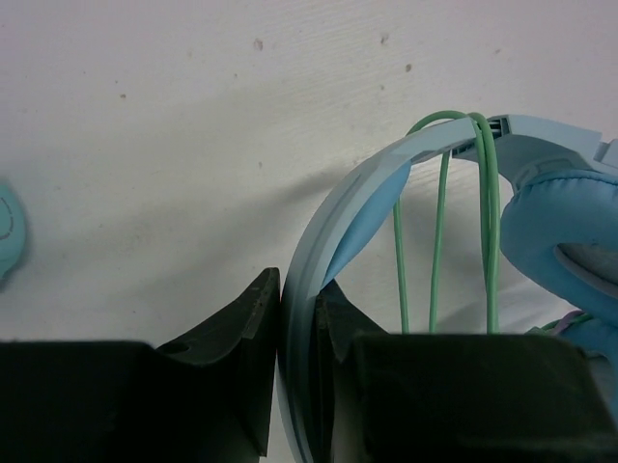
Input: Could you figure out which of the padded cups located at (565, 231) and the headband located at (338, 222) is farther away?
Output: the padded cups
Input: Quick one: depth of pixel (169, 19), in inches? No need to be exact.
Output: 10 inches
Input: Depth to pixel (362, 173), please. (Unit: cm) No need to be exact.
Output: 13 centimeters
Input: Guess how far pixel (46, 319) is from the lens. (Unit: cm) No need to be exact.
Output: 25 centimeters
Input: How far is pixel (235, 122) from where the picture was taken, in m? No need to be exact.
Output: 0.26 meters
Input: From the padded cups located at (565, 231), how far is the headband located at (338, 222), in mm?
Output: 104 millimeters
